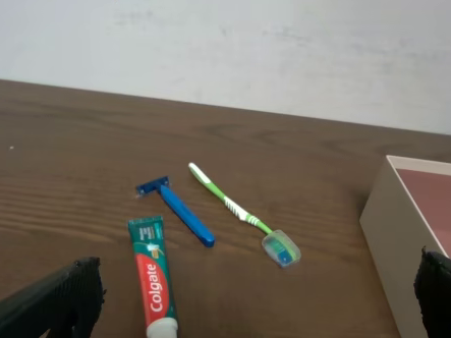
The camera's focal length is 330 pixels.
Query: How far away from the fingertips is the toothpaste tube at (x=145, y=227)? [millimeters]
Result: About 250 mm
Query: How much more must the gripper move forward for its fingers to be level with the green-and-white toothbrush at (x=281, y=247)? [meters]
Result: About 0.176 m
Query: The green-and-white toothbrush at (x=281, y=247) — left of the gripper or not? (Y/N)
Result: N
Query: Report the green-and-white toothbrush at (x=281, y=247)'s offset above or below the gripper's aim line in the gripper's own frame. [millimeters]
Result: 147 mm down
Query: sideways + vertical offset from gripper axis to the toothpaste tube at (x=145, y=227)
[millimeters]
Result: 105 mm left, 131 mm down
